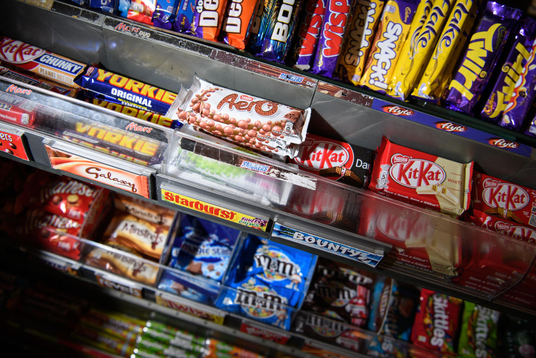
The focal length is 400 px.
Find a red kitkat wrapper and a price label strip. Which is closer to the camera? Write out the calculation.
Red kitkat wrapper: pixel (421, 179), depth ≈ 41.9 cm
Price label strip: pixel (325, 244), depth ≈ 36.5 cm
Comparison: 36.5 < 41.9
Answer: price label strip
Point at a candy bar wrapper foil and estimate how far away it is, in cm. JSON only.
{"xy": [242, 117], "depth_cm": 40.4}
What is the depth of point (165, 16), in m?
0.435
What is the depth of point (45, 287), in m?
0.598
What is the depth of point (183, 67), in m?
0.447
